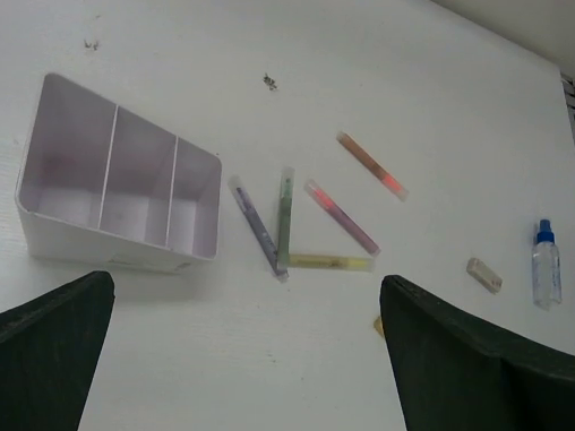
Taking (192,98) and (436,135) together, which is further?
(436,135)

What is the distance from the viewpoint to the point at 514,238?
658mm

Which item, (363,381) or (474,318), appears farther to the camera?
(363,381)

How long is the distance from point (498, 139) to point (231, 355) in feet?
1.796

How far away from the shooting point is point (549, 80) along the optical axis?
2.773 ft

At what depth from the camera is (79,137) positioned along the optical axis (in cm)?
32.0

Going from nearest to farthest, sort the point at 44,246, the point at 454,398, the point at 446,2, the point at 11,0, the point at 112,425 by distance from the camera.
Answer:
the point at 454,398 → the point at 44,246 → the point at 112,425 → the point at 11,0 → the point at 446,2

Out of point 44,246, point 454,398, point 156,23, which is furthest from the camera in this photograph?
point 156,23

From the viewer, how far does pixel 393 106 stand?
613 millimetres

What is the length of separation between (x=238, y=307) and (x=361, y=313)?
0.147 meters

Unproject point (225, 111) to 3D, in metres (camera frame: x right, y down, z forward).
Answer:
(-0.067, -0.113, 0.480)

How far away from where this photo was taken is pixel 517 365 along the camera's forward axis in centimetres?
7.4

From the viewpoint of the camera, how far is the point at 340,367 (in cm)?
45.7

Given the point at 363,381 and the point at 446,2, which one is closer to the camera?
the point at 363,381

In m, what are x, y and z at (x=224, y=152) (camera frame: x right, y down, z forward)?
(-0.067, -0.066, 0.465)

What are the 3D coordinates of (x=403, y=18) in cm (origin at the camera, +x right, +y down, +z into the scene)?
(17.4, -29.6, 68.4)

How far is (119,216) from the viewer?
0.388m

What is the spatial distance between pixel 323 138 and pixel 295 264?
16.3 cm

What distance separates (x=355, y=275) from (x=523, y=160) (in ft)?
1.332

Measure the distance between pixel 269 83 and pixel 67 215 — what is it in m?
0.276

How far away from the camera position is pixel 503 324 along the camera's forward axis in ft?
1.949

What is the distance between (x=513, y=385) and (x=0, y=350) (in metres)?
0.093

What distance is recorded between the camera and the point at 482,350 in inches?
3.30
